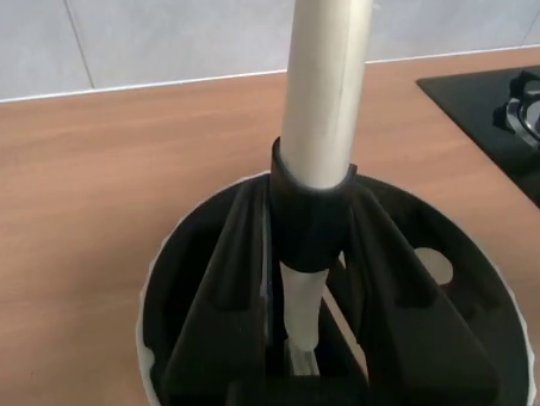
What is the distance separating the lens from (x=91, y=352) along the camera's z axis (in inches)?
12.45

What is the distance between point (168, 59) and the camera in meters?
0.607

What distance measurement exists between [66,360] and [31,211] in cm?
18.3

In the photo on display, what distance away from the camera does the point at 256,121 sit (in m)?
0.560

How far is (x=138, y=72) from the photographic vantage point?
60.9 centimetres

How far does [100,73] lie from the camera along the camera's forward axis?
0.594 metres

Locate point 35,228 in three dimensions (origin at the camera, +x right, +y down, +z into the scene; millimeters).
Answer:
(-242, 27, 402)

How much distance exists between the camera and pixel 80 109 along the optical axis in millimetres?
564

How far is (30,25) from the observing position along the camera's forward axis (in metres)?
0.521

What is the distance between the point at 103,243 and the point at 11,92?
33.9 centimetres

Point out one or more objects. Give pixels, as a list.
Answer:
- white handle [327,74]

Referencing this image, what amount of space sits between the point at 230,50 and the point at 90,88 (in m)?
0.225

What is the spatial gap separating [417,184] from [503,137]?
16.7 centimetres

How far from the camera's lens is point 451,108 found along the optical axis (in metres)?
0.562

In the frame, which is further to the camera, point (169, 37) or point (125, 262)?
point (169, 37)

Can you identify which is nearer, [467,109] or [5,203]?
[5,203]

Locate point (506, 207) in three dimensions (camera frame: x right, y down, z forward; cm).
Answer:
(27.4, 0.5, 44.0)

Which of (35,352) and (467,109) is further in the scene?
(467,109)
